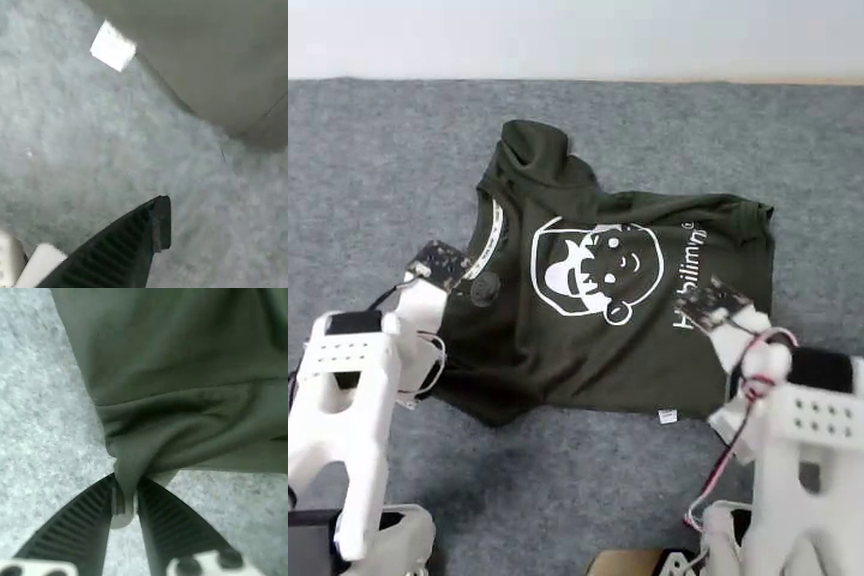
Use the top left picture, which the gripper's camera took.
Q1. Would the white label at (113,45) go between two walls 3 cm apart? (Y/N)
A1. Y

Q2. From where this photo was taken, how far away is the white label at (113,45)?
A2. approximately 147 mm

